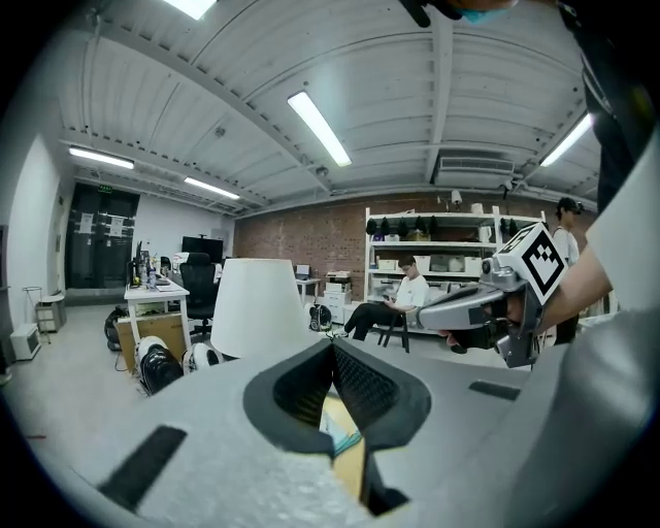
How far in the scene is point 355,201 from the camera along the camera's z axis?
325.8 centimetres

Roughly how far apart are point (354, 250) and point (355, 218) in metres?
0.70

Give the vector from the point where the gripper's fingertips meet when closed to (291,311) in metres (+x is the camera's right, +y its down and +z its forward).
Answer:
(-0.082, 0.042, 0.178)

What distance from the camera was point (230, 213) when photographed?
455.8 cm

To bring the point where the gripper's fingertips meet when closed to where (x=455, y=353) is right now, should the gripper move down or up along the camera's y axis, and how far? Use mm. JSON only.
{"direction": "down", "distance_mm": 1143}

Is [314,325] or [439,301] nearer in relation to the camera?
[439,301]

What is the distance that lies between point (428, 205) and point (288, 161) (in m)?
2.80

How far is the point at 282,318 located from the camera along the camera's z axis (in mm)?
265

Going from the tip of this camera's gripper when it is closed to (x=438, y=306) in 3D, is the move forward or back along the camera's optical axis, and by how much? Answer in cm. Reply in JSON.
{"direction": "forward", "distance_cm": 5.3}

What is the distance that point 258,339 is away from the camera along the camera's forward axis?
0.23m

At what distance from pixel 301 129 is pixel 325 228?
6.809ft

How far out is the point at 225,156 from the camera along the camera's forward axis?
7.090ft

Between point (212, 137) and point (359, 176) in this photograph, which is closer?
point (212, 137)

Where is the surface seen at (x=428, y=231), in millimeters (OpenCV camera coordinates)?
(1482, -471, 2083)

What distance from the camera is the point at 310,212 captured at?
3.71 meters

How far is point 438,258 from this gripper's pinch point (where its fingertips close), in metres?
2.45

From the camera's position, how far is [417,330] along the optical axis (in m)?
2.04

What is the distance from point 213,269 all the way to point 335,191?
9.441 ft

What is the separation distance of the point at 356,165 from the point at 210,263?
301.2 cm

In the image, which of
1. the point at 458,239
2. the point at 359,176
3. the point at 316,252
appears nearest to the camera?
the point at 458,239

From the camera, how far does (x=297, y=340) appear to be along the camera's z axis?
0.900 ft

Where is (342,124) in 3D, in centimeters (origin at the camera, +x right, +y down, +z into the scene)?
(17.8, -186.7, 167.7)

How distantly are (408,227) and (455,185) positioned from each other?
53.64 inches

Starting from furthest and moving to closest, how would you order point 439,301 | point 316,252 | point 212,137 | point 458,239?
point 316,252, point 458,239, point 212,137, point 439,301

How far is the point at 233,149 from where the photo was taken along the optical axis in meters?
2.02

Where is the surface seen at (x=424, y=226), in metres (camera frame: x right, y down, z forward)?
(1.363, -0.526, 2.008)

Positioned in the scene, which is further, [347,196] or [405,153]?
[347,196]
